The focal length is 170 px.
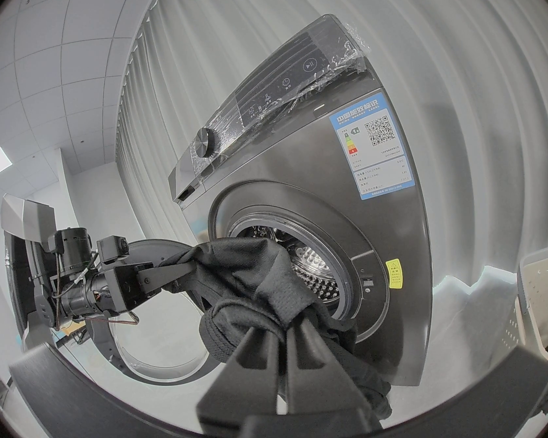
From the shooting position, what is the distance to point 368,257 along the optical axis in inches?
8.98

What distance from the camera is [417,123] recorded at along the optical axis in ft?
0.43

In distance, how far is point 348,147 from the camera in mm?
181

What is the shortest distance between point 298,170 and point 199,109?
95.6 centimetres

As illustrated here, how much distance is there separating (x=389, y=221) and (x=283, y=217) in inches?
6.69

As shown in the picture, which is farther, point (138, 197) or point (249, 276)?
point (138, 197)

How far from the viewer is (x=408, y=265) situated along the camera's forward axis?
0.19 m

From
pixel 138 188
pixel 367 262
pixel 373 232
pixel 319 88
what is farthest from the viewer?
pixel 138 188

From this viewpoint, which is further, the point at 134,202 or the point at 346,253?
the point at 134,202

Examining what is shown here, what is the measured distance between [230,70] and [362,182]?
36.19 inches

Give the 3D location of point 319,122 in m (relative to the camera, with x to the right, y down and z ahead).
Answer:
(0.055, -0.117, 0.185)

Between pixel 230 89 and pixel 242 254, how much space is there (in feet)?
2.99

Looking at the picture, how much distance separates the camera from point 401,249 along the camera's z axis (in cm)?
19.0

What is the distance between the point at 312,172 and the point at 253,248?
12.8 centimetres

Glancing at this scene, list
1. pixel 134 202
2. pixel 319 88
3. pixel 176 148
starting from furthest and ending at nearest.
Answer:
pixel 134 202 > pixel 176 148 > pixel 319 88

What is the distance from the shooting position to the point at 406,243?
18.4 centimetres

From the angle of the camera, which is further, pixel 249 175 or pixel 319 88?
pixel 249 175

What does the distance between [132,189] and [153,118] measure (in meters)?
2.21

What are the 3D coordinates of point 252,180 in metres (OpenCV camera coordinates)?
(-0.038, -0.066, 0.287)

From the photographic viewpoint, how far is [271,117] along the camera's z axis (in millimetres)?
210

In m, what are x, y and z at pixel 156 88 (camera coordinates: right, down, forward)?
(-0.980, -1.066, 0.997)

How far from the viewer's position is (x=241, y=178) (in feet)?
0.98

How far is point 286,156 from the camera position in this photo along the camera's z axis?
0.23 meters
